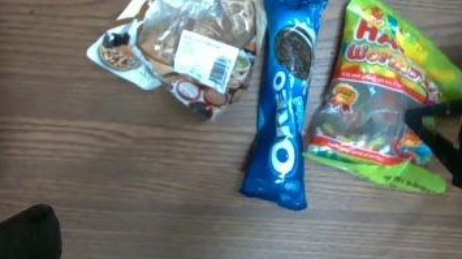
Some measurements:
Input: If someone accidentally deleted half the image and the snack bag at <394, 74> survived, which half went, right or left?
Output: left
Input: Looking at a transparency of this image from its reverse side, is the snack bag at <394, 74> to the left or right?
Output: left
